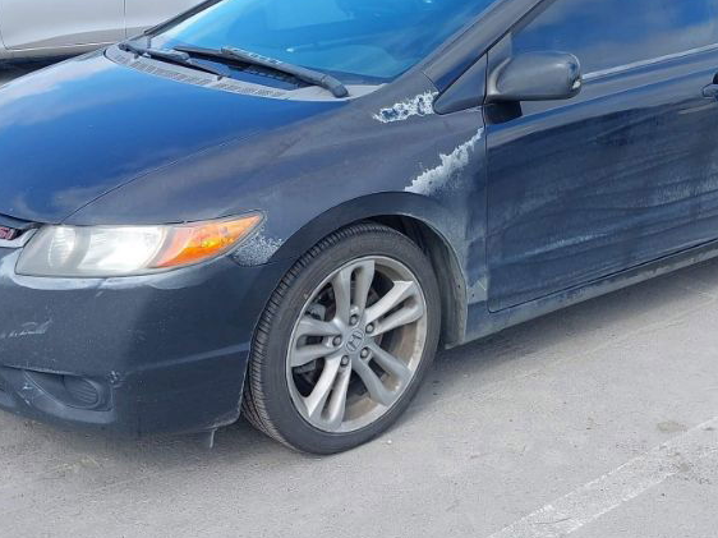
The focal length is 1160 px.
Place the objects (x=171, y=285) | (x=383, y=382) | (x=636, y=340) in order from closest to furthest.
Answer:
(x=171, y=285), (x=383, y=382), (x=636, y=340)

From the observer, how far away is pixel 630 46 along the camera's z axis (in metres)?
4.19

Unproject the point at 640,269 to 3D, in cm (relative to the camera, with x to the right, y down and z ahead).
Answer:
(106, 0, 432)

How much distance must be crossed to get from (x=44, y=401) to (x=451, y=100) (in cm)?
152

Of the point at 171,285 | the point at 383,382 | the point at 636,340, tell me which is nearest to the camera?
the point at 171,285

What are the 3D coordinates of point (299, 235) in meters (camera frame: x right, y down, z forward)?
(-0.16, -0.09, 3.23)

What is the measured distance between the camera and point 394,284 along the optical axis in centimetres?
358

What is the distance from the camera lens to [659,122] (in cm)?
417

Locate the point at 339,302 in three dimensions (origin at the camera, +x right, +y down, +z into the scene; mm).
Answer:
(-58, 97, 3436)

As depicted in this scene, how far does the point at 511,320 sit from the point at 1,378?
65.0 inches

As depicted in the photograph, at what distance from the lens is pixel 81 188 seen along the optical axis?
10.6 feet

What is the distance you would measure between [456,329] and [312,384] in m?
0.54

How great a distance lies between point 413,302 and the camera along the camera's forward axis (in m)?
3.63

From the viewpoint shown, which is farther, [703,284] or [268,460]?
[703,284]

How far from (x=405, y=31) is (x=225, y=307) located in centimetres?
131

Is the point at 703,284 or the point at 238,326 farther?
the point at 703,284

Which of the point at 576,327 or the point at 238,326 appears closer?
the point at 238,326

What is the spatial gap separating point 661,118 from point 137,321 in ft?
6.96

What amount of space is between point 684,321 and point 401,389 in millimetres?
1526

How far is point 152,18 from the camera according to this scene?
33.1 ft

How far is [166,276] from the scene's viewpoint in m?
3.08

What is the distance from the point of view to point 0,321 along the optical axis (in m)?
3.17

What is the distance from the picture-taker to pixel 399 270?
3.56m
